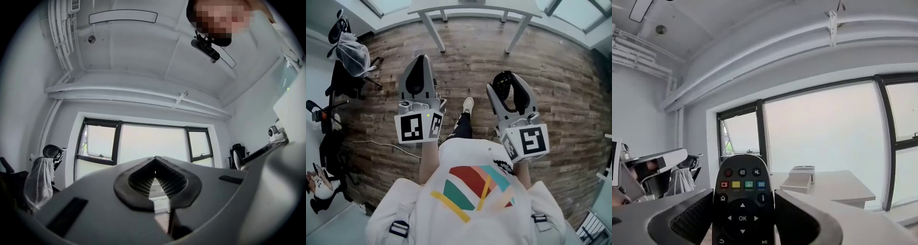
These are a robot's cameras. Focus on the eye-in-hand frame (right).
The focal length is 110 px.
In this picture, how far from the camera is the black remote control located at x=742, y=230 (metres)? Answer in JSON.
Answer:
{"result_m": 0.074}
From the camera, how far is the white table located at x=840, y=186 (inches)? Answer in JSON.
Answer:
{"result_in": 26.2}
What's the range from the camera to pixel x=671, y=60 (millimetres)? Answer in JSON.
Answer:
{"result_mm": 1985}
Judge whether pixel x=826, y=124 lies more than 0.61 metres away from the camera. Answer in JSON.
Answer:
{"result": true}
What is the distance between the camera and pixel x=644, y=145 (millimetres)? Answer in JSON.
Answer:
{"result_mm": 1429}
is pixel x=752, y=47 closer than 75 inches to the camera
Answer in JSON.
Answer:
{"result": true}
